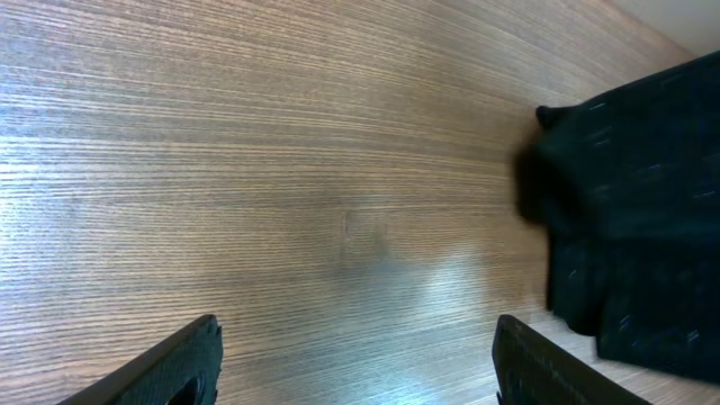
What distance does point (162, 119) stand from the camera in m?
0.213

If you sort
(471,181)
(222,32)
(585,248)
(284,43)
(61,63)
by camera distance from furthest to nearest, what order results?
(585,248)
(471,181)
(284,43)
(222,32)
(61,63)

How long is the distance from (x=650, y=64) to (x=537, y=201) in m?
0.345

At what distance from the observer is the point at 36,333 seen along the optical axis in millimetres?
185

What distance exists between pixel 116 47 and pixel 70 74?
0.028 meters

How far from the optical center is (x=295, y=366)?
0.843ft

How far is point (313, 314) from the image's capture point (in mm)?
264

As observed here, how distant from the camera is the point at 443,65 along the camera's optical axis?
0.326m

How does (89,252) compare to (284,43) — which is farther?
(284,43)

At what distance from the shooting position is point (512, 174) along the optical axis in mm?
376

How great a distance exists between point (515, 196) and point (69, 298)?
14.65 inches

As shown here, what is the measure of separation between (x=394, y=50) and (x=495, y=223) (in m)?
0.192

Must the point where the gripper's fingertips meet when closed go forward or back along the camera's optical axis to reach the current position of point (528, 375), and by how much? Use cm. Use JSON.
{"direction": "back", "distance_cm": 1.9}

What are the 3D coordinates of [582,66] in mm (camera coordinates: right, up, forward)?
(270, 167, 441)

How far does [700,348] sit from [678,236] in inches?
3.96

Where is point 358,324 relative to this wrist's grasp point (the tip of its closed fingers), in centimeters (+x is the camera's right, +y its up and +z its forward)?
(-0.1, -6.0, 18.8)

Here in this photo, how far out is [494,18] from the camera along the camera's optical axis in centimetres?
35.9

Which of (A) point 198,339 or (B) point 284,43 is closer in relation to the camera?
(A) point 198,339

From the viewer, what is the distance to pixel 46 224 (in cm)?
18.7

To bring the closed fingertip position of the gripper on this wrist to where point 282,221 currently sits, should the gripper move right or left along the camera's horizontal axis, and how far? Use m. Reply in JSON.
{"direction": "left", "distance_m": 0.052}

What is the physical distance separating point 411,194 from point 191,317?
0.611 ft

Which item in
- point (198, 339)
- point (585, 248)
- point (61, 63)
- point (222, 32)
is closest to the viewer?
point (198, 339)

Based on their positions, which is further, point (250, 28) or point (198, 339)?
point (250, 28)

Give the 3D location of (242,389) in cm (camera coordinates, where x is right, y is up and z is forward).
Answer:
(-7.8, -12.3, 23.8)

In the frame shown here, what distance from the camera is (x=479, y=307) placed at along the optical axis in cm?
35.2

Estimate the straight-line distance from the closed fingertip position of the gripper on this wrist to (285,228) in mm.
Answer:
166

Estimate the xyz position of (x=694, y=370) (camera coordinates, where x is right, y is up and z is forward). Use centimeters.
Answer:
(29.5, -14.8, 31.9)
